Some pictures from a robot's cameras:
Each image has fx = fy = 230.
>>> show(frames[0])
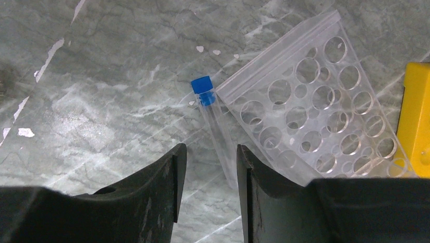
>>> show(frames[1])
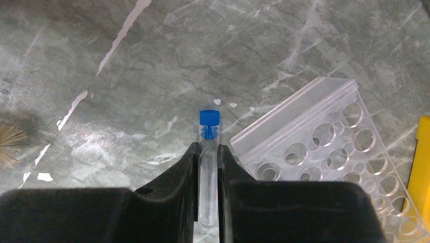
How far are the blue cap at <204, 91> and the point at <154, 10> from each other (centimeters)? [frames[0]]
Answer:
5.6
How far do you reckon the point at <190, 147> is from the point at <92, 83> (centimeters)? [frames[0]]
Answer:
7.4
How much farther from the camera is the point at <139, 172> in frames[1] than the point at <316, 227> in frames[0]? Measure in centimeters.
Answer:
11.5
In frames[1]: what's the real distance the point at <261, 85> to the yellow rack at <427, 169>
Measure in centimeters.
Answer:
14.3
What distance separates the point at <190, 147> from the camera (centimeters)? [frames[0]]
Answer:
16.0
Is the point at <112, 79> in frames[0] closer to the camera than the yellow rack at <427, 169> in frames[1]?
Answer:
yes
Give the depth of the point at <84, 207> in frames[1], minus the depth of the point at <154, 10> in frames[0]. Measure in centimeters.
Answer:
-10.3
